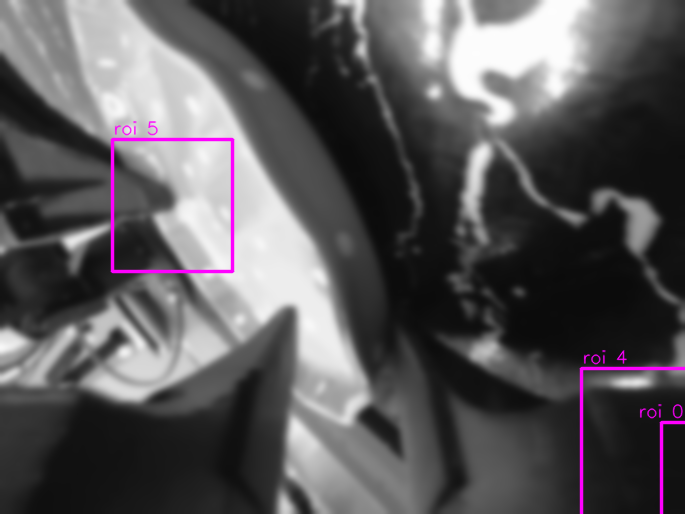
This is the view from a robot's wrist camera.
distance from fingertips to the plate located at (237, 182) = 7 cm
